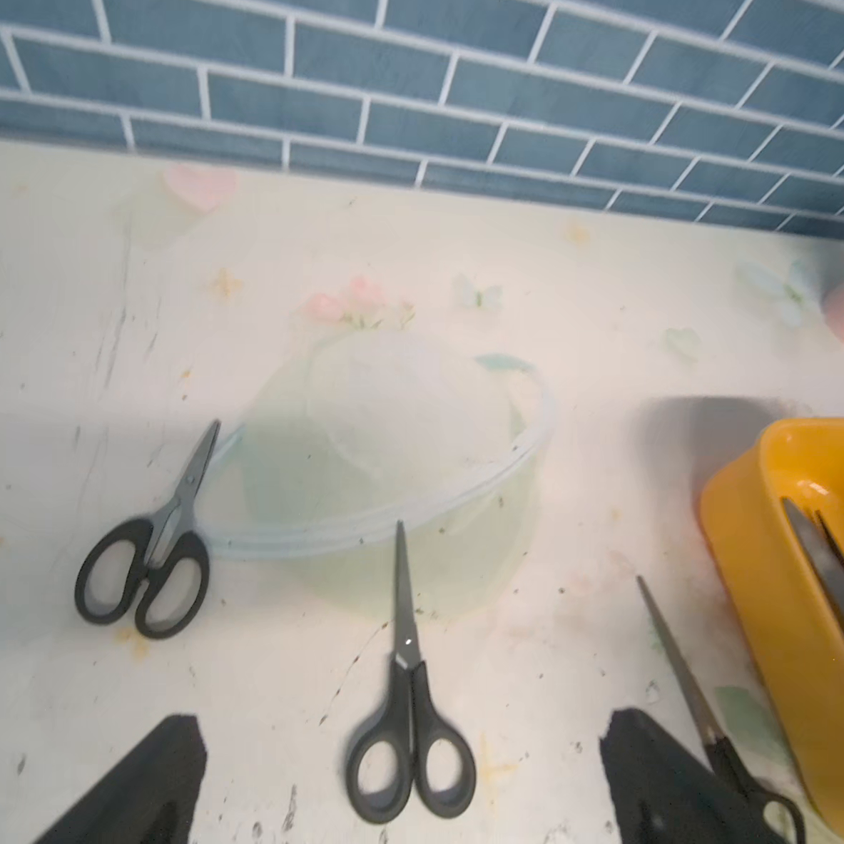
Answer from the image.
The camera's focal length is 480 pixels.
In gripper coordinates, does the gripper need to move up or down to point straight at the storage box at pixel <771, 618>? down
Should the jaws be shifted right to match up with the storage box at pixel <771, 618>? yep
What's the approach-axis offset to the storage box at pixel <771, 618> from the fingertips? approximately 0.148 m
